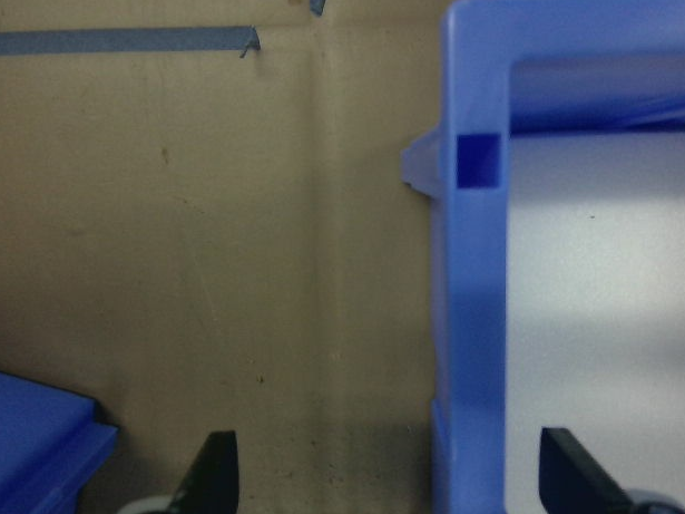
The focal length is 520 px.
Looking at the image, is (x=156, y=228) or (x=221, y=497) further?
(x=156, y=228)

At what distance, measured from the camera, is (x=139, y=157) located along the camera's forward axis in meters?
0.227

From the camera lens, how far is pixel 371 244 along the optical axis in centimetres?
22.7

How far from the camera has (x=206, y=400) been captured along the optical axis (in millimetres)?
244

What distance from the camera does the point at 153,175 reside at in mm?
228

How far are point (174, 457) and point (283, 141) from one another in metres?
0.159

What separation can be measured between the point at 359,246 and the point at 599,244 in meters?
0.099

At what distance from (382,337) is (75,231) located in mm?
147

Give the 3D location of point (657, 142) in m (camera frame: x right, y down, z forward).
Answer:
(0.126, -0.046, 0.203)

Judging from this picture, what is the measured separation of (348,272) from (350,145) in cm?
5.5

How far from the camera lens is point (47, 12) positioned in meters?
0.219

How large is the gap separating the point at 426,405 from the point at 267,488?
86 mm

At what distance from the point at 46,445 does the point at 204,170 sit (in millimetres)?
132

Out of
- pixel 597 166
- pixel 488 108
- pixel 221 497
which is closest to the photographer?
pixel 488 108

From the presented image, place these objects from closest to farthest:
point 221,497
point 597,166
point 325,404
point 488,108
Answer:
point 488,108 < point 221,497 < point 597,166 < point 325,404

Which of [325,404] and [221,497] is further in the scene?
[325,404]

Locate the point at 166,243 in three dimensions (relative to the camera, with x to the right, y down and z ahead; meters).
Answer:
(-0.079, -0.006, 0.233)

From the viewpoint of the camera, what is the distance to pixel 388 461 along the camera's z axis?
0.790 ft

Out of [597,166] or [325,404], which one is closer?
[597,166]

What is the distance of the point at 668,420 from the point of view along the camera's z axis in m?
0.218

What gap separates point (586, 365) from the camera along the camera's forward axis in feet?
0.709

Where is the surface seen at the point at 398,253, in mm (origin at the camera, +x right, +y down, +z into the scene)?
(25, -1, 227)

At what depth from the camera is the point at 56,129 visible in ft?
0.745
